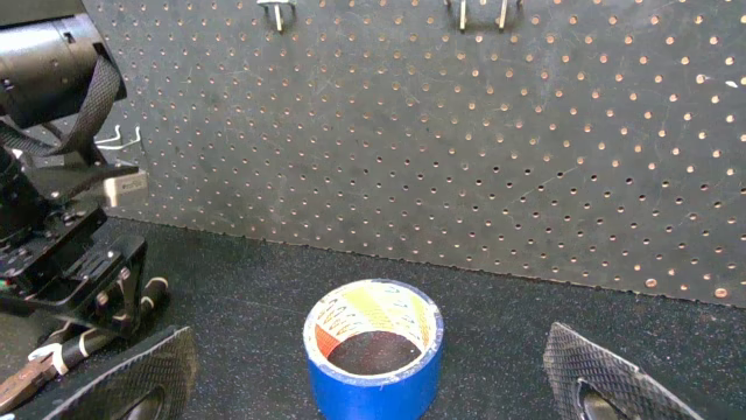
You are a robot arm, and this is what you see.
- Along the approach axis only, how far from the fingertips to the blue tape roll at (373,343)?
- Roughly 13.8 centimeters
